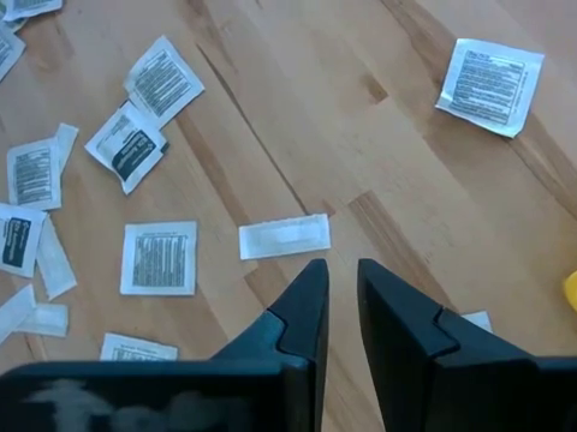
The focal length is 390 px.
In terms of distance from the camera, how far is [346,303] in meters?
0.24

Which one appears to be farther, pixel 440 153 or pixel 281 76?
pixel 281 76

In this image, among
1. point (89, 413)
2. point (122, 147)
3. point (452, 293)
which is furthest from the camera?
point (122, 147)

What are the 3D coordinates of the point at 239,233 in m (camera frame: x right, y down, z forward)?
(-0.032, 0.012, 0.264)

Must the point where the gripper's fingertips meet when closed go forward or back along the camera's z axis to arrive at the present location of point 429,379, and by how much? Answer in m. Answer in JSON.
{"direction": "back", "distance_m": 0.048}

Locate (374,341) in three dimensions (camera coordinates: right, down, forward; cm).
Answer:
(2.0, 2.9, 8.8)

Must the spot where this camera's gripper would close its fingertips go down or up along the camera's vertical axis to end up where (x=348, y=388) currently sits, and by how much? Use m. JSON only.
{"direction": "down", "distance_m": 0.084}

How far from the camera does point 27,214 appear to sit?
0.32 meters

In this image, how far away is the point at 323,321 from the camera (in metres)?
0.08

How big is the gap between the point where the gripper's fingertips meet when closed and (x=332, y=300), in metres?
0.14

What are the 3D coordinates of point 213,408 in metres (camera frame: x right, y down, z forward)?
(-0.007, 0.017, 0.035)

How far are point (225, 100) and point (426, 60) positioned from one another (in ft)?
0.46

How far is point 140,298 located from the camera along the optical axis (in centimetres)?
27.9

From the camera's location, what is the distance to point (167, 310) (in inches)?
10.70

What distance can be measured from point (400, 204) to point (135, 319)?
0.20 metres

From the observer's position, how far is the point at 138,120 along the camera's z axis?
0.30 metres

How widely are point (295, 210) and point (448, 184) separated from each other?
3.80 inches

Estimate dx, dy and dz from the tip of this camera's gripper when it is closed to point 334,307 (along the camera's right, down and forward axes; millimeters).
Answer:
(11, 38, 130)

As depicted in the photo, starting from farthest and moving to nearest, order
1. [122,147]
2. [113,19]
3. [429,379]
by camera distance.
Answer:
[113,19], [122,147], [429,379]

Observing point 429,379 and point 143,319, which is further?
point 143,319

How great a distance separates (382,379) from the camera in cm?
8.4

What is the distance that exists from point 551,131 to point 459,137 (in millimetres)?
50

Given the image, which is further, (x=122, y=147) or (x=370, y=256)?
(x=122, y=147)

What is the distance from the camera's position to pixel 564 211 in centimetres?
20.8

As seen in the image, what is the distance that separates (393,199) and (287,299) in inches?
6.78

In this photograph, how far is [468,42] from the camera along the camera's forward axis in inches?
9.28

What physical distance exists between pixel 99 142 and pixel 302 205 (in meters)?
0.17
